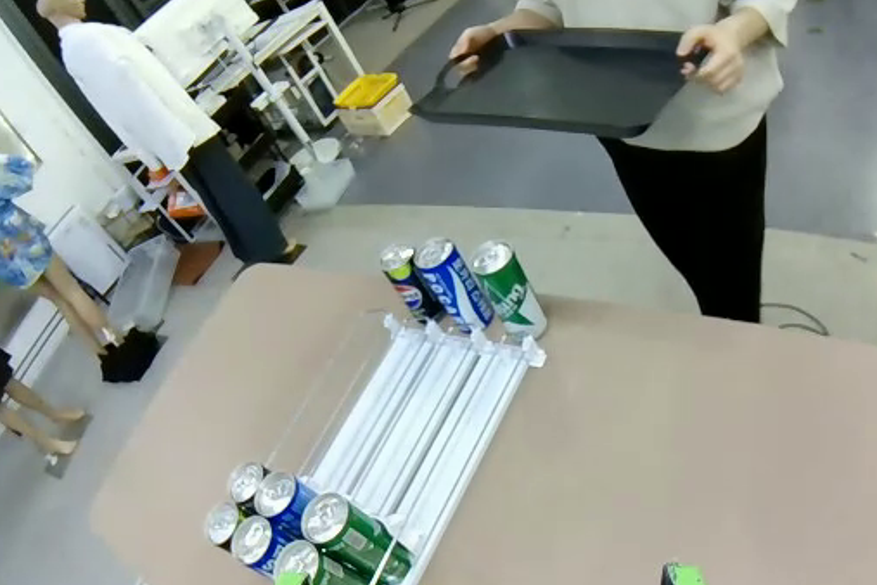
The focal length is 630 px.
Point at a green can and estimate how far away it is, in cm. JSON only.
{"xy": [346, 533], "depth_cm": 55.3}
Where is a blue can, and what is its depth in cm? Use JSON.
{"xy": [284, 497], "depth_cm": 59.1}
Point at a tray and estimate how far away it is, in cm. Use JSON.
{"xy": [633, 83], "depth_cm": 72.6}
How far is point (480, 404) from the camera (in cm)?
74.4
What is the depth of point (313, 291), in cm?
101.6
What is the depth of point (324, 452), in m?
0.803
